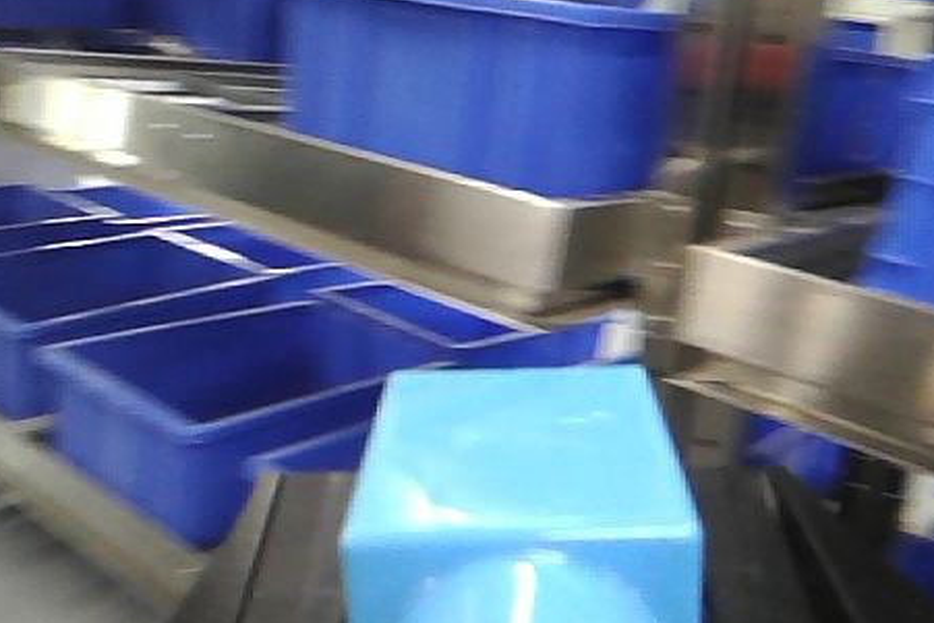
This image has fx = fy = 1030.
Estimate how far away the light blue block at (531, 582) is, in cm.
9.0
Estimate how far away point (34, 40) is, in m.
1.559
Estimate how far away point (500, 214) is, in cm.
77.4
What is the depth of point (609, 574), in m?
0.089
